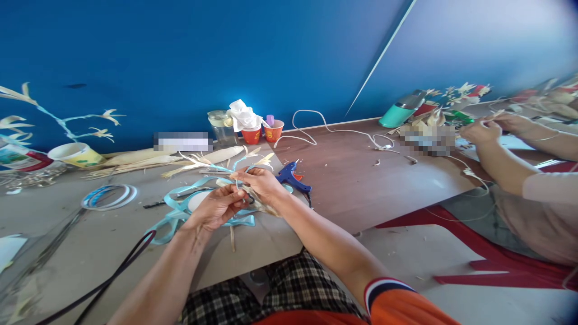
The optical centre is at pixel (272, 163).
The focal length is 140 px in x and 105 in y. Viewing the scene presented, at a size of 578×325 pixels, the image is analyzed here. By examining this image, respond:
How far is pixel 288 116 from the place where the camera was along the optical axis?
585 millimetres

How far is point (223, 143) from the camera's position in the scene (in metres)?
0.495

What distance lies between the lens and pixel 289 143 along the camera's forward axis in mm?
537

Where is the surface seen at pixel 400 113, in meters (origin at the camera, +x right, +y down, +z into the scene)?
(0.528, -0.271, 0.592)

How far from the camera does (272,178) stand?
10.95 inches

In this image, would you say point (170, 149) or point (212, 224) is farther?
point (170, 149)

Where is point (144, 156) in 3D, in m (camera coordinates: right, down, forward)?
(-0.389, -0.026, 0.434)

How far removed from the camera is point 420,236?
3.081 ft

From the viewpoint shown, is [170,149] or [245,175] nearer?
[245,175]

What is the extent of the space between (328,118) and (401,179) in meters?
0.403

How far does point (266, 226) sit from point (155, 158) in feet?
1.373

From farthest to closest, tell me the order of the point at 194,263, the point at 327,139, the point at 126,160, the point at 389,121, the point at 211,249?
the point at 389,121, the point at 327,139, the point at 126,160, the point at 211,249, the point at 194,263

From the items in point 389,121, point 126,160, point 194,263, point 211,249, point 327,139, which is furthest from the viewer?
point 389,121

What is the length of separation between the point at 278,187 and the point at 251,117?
311mm

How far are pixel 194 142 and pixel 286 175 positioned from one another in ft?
1.151

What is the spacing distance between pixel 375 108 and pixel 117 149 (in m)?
0.971

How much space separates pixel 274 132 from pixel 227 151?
18.1cm

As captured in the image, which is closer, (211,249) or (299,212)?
(299,212)

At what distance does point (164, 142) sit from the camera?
458 millimetres

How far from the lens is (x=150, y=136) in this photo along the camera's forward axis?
0.437m

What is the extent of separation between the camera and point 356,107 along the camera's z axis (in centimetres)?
60.3

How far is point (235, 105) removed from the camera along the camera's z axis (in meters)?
0.400

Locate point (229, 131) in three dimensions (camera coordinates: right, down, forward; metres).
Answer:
(-0.138, -0.132, 0.463)
